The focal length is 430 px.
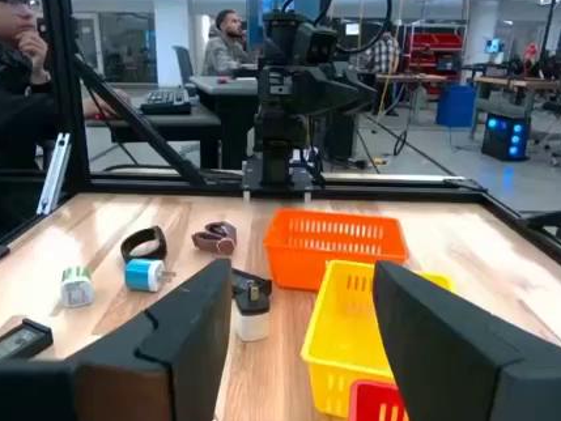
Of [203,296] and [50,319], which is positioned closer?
[203,296]

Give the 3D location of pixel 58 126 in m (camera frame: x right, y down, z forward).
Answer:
(-0.382, -0.145, 0.709)

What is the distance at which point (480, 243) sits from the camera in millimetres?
609

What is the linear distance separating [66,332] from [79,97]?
46.9 centimetres

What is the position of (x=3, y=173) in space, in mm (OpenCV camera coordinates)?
(-524, -70, 777)

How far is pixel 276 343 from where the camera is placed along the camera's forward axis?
38.7cm

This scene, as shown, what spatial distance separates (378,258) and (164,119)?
908mm

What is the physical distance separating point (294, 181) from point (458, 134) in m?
4.838

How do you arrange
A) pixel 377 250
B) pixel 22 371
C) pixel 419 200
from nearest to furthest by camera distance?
pixel 22 371, pixel 377 250, pixel 419 200

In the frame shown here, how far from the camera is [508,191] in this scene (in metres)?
3.210

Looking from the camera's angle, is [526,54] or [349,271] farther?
[526,54]

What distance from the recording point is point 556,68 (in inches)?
157.40

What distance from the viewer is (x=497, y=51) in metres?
4.346

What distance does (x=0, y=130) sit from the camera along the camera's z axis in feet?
2.497

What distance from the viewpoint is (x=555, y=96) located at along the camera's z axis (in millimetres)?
4342

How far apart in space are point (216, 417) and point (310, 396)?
0.073 m

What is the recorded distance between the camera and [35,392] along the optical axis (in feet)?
0.116

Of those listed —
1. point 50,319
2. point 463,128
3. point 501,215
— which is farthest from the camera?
point 463,128

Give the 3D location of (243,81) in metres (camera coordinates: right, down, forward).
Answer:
(-0.121, -0.420, 1.376)

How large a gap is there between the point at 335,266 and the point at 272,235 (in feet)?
0.326

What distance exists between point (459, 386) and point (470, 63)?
5113 millimetres

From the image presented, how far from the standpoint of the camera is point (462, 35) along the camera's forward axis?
4.373 meters

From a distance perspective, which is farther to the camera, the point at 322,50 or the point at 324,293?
the point at 322,50
